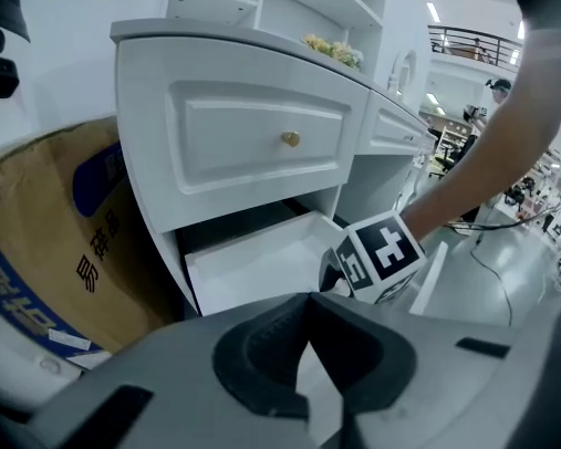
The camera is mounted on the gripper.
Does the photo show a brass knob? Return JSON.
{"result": true}

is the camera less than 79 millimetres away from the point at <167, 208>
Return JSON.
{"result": false}

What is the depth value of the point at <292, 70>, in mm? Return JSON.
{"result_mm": 161}

